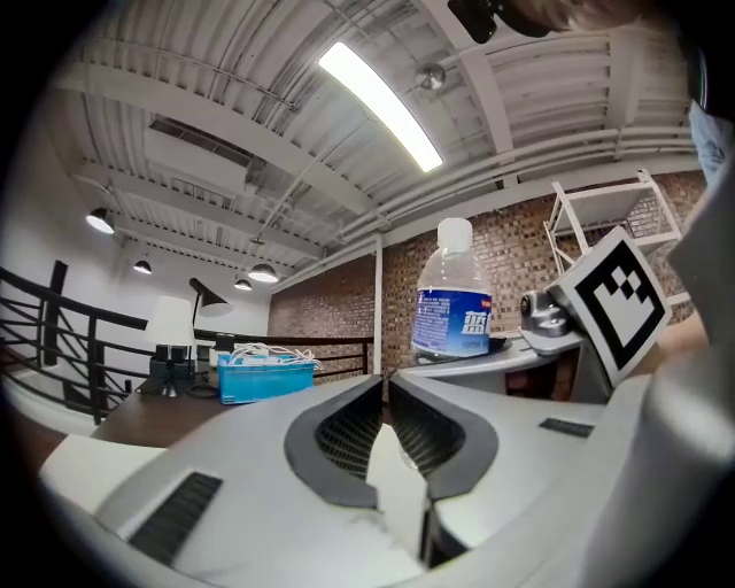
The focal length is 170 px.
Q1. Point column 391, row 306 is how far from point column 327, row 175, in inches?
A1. 71.1 in

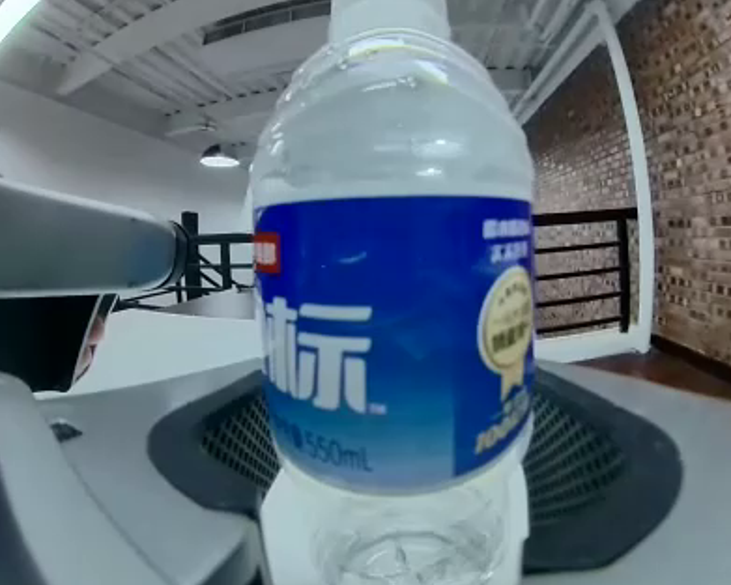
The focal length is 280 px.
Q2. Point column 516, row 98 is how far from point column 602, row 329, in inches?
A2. 123.2 in

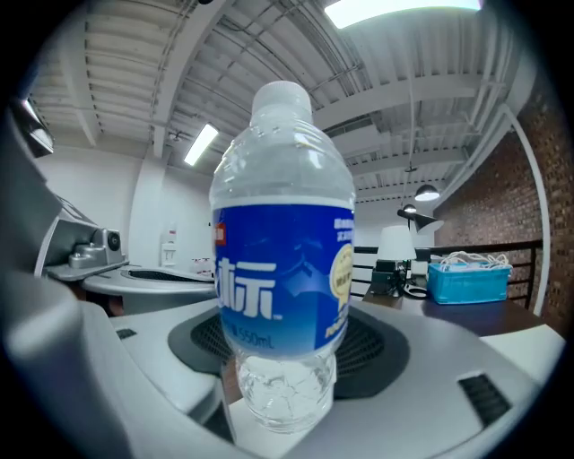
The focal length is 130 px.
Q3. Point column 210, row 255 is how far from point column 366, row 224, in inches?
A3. 207.0 in

